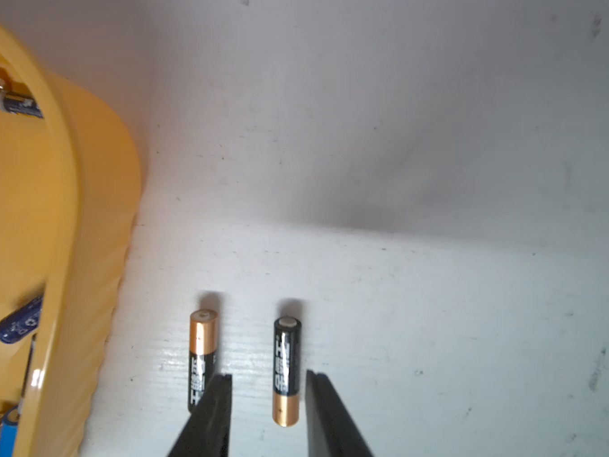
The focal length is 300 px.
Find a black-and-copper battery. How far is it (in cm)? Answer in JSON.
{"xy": [286, 325], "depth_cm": 14.5}
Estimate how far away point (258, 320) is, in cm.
15.5
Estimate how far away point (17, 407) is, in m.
0.166
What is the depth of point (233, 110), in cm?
14.2
